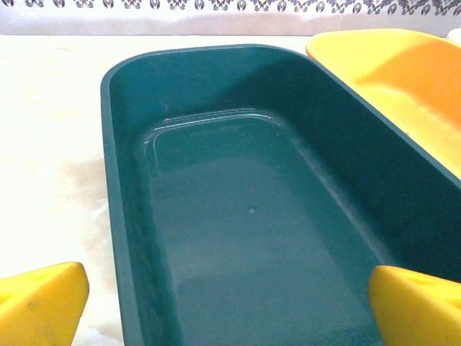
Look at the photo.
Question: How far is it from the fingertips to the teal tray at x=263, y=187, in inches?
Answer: 4.9 inches.

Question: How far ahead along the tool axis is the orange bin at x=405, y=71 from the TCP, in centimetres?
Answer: 26.1 centimetres.

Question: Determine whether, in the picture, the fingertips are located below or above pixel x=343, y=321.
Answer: Above.

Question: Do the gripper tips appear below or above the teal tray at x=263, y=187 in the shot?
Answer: Below.

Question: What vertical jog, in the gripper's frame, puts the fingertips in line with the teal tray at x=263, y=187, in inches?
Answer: Down by 1.2 inches.

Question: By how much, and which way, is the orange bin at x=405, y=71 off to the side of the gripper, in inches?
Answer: Right by 7.7 inches.

